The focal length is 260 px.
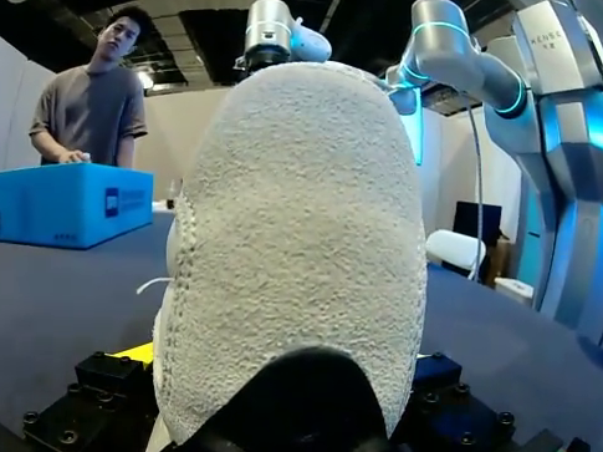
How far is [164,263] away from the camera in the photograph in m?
0.32

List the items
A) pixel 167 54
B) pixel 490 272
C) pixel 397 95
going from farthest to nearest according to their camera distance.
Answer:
pixel 167 54, pixel 490 272, pixel 397 95

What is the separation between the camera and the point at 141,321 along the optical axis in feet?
0.53

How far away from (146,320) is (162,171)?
2.52 m

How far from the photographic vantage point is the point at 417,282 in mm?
56

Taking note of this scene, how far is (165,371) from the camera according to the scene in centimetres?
4.7

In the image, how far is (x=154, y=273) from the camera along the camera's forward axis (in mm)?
273

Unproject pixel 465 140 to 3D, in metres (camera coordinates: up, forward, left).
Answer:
(0.976, 2.436, -1.870)

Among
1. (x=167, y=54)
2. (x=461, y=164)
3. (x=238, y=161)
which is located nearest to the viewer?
(x=238, y=161)

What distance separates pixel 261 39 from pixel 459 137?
9.085 feet

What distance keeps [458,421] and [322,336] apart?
0.153 feet

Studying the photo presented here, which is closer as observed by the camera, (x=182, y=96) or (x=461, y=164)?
(x=182, y=96)

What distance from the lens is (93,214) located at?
1.096 ft

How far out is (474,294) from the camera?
0.31 m

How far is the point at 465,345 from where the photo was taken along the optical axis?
0.17 metres

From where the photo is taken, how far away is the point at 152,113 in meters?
2.24

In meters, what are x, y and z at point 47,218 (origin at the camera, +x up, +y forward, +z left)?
(0.021, 0.283, 0.415)

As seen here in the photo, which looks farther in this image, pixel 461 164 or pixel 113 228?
pixel 461 164

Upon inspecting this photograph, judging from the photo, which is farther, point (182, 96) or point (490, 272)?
point (182, 96)

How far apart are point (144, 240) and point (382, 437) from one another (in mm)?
496

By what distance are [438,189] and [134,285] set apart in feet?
8.85

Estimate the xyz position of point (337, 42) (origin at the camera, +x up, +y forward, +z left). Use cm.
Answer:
(345.9, 408.8, -78.7)

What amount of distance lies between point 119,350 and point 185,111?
2.66 metres
